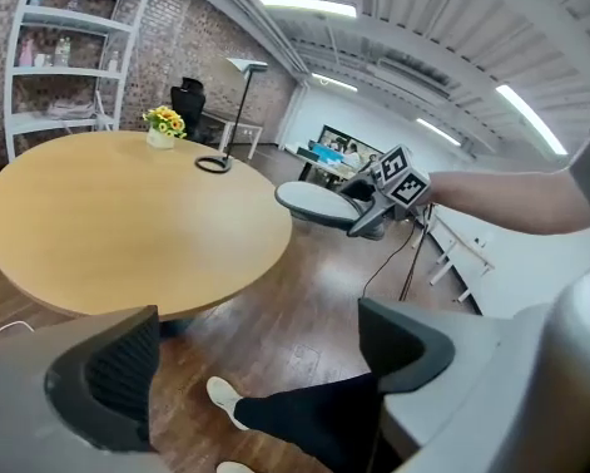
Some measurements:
Between the slipper at (313, 203) and the spot at (201, 292), what's closest to the camera? -> the spot at (201, 292)
Depth-wise, the spot at (234, 348) or the spot at (390, 65): which comes first? -> the spot at (234, 348)
What's the camera depth reading for the spot at (291, 72)? -> 4515 millimetres
Judging from the image, how far is the slipper at (313, 203) from the spot at (257, 309)? -> 1024 millimetres
